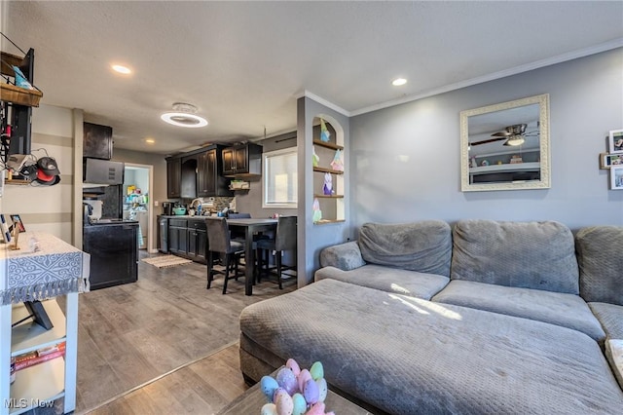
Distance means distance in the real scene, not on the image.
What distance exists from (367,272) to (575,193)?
188cm

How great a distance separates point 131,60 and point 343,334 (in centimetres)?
273

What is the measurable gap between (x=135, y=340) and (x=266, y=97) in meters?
2.73

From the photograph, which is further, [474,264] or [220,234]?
[220,234]

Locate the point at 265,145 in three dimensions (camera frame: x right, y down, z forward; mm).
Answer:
(-883, -1180, 4809)

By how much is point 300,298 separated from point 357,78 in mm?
2147

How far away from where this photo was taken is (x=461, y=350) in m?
1.14

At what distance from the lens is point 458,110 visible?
2.68 meters

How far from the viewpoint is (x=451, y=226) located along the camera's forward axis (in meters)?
2.68

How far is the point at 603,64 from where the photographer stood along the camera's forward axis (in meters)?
2.04

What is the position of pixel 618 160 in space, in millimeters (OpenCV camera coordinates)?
(2400, -369, 1969)

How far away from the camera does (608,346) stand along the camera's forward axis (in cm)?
118

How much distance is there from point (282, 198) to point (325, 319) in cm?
327

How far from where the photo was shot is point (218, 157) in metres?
5.15

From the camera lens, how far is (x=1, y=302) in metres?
1.16

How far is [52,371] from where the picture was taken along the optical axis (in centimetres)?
156

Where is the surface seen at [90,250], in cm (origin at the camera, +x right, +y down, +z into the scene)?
(-300, 59, 341)

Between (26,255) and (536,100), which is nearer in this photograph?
(26,255)

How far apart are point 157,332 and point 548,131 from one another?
3.93 metres

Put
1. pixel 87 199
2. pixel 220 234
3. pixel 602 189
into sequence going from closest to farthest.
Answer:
pixel 602 189 → pixel 220 234 → pixel 87 199

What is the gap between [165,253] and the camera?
19.1 ft

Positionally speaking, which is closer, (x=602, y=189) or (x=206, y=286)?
(x=602, y=189)

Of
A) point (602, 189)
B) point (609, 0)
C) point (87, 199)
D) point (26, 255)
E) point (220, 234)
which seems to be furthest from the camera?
point (87, 199)
